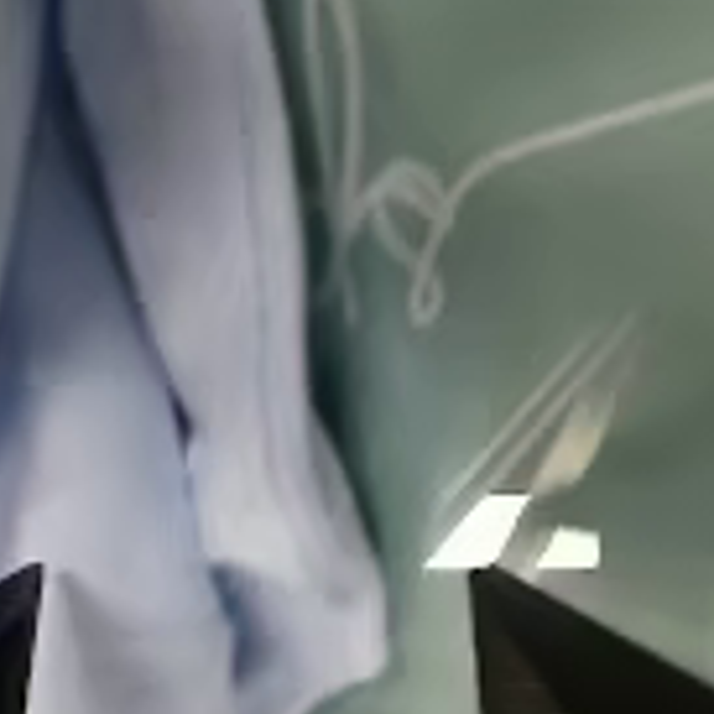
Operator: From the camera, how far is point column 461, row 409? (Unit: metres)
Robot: 0.166
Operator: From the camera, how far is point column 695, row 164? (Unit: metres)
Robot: 0.132
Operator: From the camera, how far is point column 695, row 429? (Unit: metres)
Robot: 0.148
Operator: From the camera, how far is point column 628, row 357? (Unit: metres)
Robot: 0.148
